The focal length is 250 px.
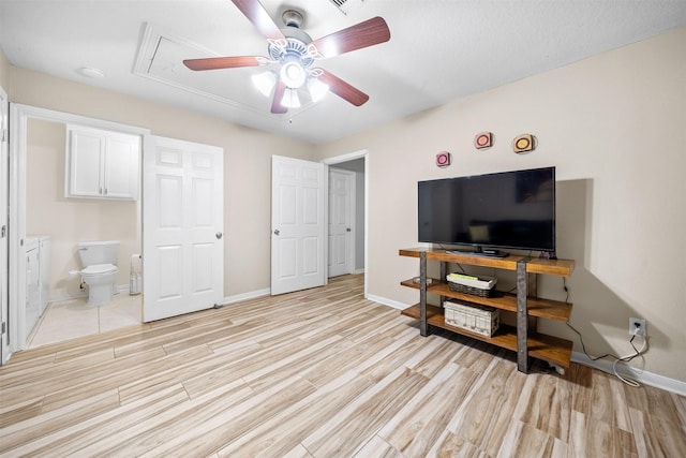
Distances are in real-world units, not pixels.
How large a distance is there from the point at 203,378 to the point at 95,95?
277 centimetres

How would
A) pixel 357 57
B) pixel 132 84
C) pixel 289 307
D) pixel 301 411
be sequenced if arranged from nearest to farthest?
pixel 301 411, pixel 357 57, pixel 132 84, pixel 289 307

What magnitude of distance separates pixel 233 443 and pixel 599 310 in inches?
101

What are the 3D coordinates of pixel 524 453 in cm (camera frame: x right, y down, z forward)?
(86, 106, 120)

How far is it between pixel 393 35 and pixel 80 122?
2.87 m

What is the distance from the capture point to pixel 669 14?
1.51 m

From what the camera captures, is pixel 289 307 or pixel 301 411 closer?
pixel 301 411

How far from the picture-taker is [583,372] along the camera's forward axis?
5.96 feet

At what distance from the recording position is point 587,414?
143 cm

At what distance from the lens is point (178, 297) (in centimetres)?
288

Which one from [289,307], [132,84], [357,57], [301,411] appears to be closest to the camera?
[301,411]

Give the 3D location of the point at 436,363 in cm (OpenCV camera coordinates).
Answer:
(72, 103, 195)

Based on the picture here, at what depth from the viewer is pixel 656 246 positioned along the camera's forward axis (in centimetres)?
170

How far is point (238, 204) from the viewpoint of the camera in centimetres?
340

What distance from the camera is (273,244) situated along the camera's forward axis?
11.8ft

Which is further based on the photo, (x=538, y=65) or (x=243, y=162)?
(x=243, y=162)

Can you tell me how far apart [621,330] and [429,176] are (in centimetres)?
195

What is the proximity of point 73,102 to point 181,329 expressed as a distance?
7.66 feet

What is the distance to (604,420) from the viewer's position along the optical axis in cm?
138

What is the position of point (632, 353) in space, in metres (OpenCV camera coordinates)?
(2.01, 0.86, 1.75)

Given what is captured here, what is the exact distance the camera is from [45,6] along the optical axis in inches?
59.0

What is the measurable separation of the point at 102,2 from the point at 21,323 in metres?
2.51

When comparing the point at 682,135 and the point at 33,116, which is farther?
the point at 33,116
